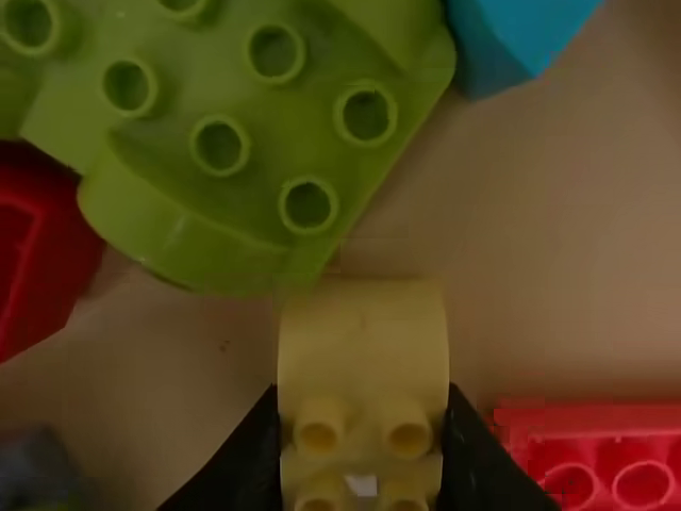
The distance between the lens and the pale yellow block at (363,346) is 0.075 m.
Of the green block at (228,137) and the spot at (462,154), the camera is closer to the green block at (228,137).
Between the pale yellow block at (363,346) and the green block at (228,137), the distance is 0.042 m.
Looking through the camera, the spot at (631,223) is about 0.087 m away.
From the viewpoint of this photo, the spot at (43,241) is 0.070 m away.
The photo places the spot at (415,457) at a depth of 0.072 m.
From the spot at (43,241) to the spot at (302,139) it is 0.048 m.
